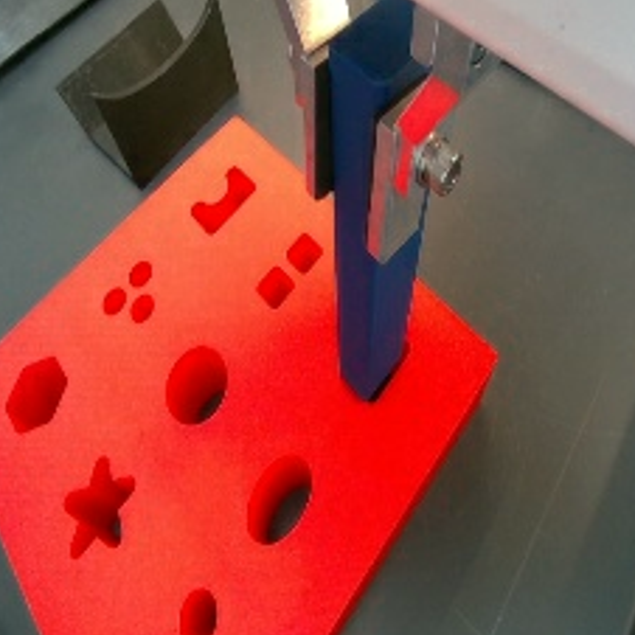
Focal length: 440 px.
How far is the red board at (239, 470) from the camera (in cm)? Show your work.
Physical size: about 23.3 cm
Opposite edges: (48, 295), (363, 583)
Size in pixels = sqrt((363 - 48)^2 + (583 - 295)^2) = 427 px
Distance from the camera = focal length * physical size / size in pixels = 440 * 23.3 / 427 = 24.0 cm
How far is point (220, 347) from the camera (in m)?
0.254
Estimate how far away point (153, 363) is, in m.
0.254
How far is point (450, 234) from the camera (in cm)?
33.3
